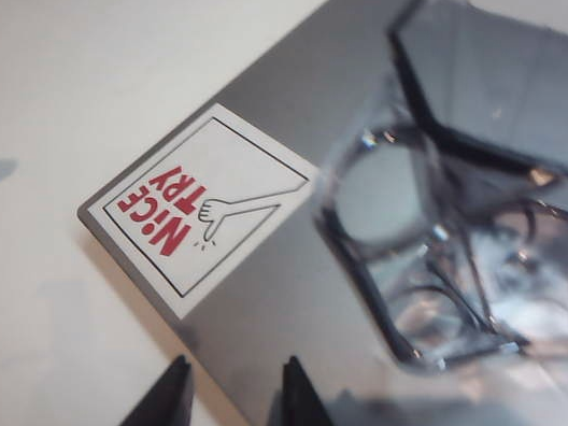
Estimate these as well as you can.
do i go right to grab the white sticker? Nope
